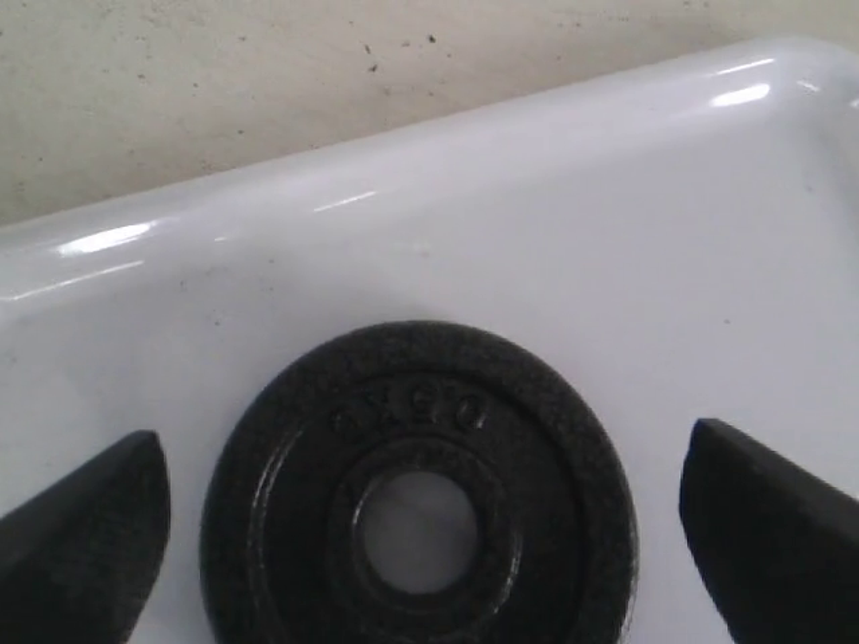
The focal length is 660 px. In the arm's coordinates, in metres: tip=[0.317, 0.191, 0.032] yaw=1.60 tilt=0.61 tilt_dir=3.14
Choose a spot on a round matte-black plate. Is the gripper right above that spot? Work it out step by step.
Round matte-black plate: pixel (544, 456)
Spot straight below the gripper: (430, 476)
Error right in the picture: about 0.024 m
Error up in the picture: about 0.004 m
Picture right, in the arm's axes = (cos(yaw), sin(yaw)) = (cos(1.60), sin(1.60)) = (-0.029, 1.000)
Picture up, in the arm's axes = (-sin(yaw), cos(yaw)) = (-1.000, -0.029)
Move = error right * picture right + error up * picture up = 0.024 * (-0.029, 1.000) + 0.004 * (-1.000, -0.029) = (-0.005, 0.024) m
Target = tip + move = (0.317, 0.191) + (-0.005, 0.024) = (0.312, 0.215) m
Distance to move = sqrt((-0.005)^2 + 0.024^2) = 0.025 m
Lined up (within 0.02 m)? 0.025 >= 0.02, so no
